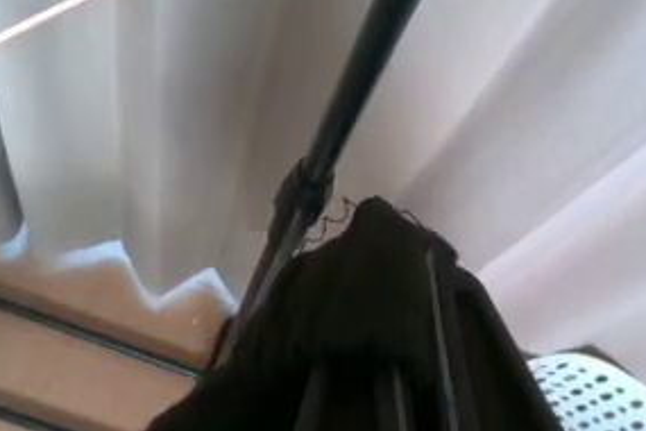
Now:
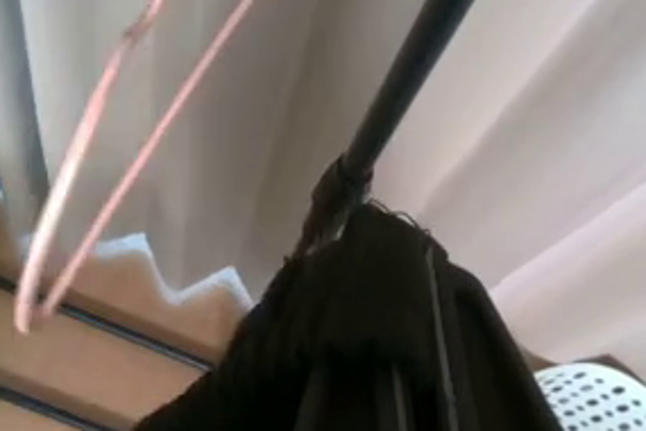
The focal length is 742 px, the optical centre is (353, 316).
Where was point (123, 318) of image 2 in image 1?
[103, 326]
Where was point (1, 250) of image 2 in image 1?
out of view
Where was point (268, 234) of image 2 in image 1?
[242, 236]
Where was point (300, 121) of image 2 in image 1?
[269, 121]
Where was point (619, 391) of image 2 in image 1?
[603, 379]
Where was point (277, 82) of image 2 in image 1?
[244, 83]
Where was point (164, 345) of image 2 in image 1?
[147, 353]
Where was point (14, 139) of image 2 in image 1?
out of view
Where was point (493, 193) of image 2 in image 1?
[465, 187]
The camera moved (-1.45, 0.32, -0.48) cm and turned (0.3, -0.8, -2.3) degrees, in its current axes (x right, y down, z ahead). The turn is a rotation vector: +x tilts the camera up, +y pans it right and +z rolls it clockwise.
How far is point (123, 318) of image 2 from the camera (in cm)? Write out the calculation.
In image 1: (103, 326)
Lens distortion: small
With the camera's turn undone = (103, 326) rotated by (-0.3, 0.8, 2.3) degrees = (114, 320)
Parallax in x = 114 - 123 = -9 px, too small to triangulate
Estimated depth ~ 127.7 cm
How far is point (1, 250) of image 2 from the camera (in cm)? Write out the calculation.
In image 1: out of view, so can't triangulate
Estimated depth ~ 125.4 cm
